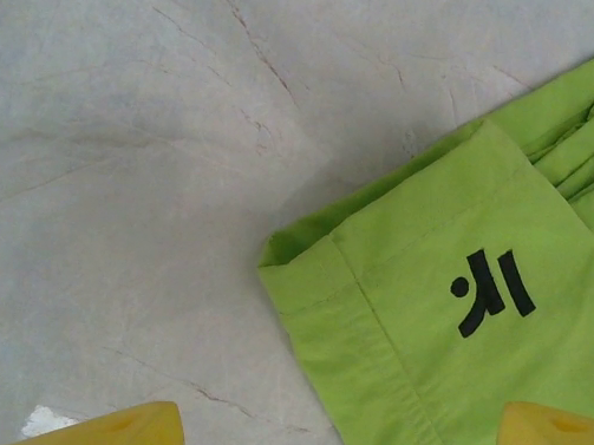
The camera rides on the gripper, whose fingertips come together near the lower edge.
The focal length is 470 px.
Q1. How big is the sideways gap from the hand to the small black logo at (491, 289), and which way? (in meters)
A1. right 0.056 m

Q2. Forward gap along the tool axis between gripper tips and the small black logo at (491, 289)? (in meters)
A2. 0.079 m

